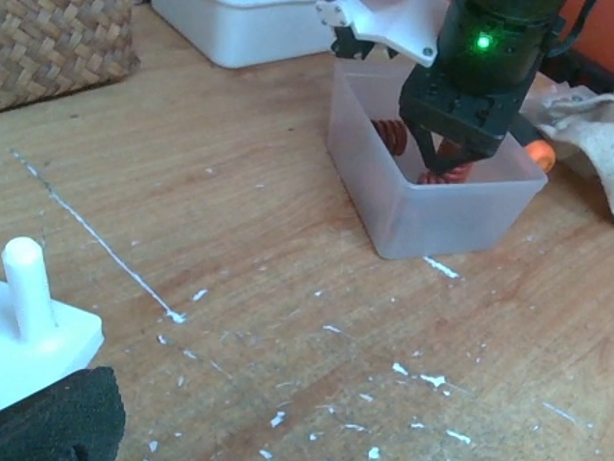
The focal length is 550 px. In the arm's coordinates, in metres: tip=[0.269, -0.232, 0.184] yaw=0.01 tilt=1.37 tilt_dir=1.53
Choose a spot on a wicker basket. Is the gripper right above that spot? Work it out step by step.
Wicker basket: at (2, 46)
Where the gripper would land: below the image
Offset right in the image ≈ -0.221 m
Offset up in the image ≈ 0.272 m
Image right, in the arm's axes = (cos(yaw), sin(yaw)) = (cos(0.01), sin(0.01)) = (1.000, 0.010)
Image up, in the arm's axes = (-sin(yaw), cos(yaw)) = (-0.010, 1.000)
Move = offset right × image right + offset up × image up = -0.221 × (1.000, 0.010) + 0.272 × (-0.010, 1.000) = (-0.224, 0.270) m
Goal = tip + move = (0.269, -0.232) + (-0.224, 0.270) = (0.045, 0.038) m
Distance to move = √((-0.224)² + 0.270²) = 0.351 m
Lined up (within 0.02 m)? 0.351 ≥ 0.02, so no
